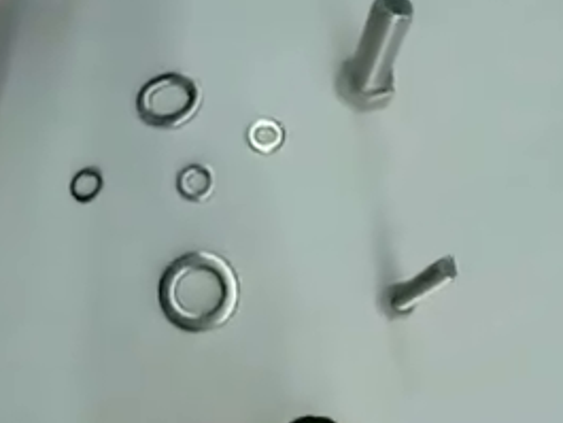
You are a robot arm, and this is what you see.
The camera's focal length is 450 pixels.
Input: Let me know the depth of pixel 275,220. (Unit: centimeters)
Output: 21.0 cm
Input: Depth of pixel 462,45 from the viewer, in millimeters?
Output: 264 mm
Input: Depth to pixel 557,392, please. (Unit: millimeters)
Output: 185 mm
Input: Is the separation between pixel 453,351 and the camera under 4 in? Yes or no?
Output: No
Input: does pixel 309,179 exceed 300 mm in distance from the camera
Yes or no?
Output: No
